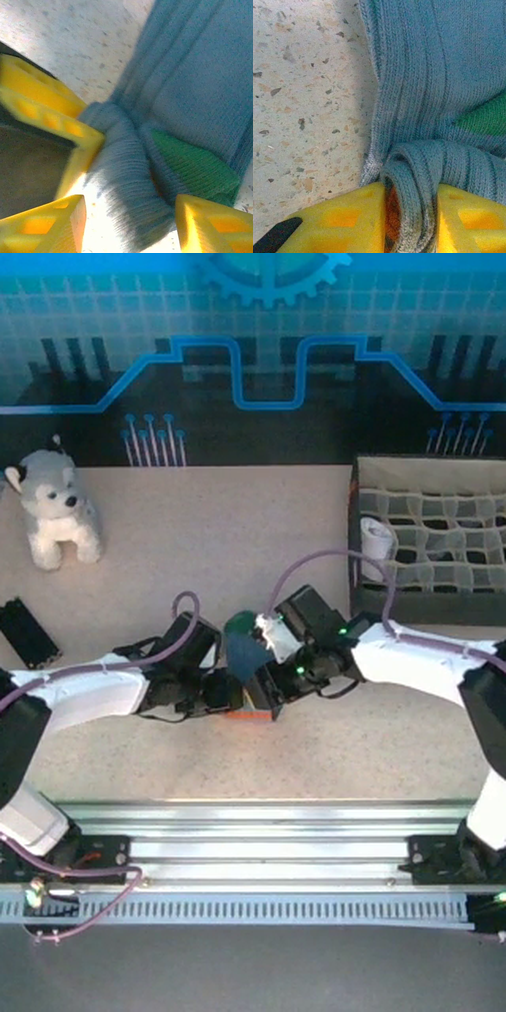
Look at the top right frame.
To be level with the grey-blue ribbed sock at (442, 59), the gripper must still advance 2.8 centimetres.
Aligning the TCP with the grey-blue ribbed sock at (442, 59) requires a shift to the right.
